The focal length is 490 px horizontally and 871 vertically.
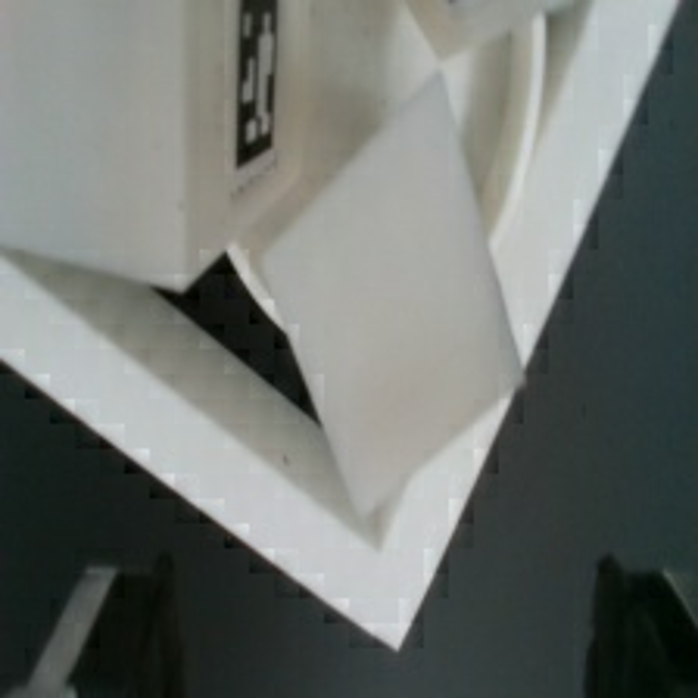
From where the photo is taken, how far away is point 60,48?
0.259 feet

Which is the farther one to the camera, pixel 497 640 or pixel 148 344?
pixel 497 640

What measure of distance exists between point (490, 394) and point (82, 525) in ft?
0.617

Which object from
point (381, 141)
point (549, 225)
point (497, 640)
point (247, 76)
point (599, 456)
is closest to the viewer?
point (381, 141)

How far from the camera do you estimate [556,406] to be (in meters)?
0.199

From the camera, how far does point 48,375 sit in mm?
158

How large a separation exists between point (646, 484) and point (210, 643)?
194 mm

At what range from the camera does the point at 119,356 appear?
15.7 cm

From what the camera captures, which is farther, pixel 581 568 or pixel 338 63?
pixel 581 568

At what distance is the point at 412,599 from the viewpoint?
18.3cm

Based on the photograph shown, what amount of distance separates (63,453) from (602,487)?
0.732 feet

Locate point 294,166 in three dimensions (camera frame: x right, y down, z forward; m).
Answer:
(-0.017, -0.028, 0.139)

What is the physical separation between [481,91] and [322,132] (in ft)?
0.171

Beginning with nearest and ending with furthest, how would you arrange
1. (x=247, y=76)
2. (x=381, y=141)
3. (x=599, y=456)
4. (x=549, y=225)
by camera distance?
(x=381, y=141), (x=247, y=76), (x=549, y=225), (x=599, y=456)

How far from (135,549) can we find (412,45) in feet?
0.535

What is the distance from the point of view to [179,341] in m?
0.175

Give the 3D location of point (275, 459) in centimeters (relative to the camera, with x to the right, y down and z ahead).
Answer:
(-2.7, 2.3, 17.1)

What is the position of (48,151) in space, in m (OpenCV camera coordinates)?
(-0.051, -0.018, 0.083)

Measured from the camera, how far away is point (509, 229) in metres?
0.149

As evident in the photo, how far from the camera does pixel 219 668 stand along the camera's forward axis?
0.752ft

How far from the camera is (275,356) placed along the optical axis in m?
0.192

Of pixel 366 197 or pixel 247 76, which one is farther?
pixel 247 76
